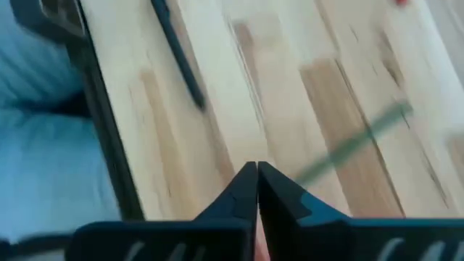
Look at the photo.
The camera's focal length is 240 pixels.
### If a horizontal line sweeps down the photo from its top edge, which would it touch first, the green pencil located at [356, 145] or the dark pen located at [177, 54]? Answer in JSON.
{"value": "the dark pen"}

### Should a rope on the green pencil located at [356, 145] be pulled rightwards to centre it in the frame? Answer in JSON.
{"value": "no"}

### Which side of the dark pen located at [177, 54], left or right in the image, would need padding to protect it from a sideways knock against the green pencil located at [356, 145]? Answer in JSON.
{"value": "right"}

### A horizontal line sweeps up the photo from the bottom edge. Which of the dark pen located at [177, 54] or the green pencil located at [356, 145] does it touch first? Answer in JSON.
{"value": "the green pencil"}

